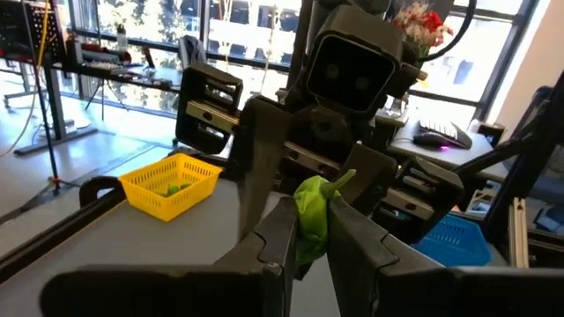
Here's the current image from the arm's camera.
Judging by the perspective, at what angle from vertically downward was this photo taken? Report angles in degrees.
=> 65
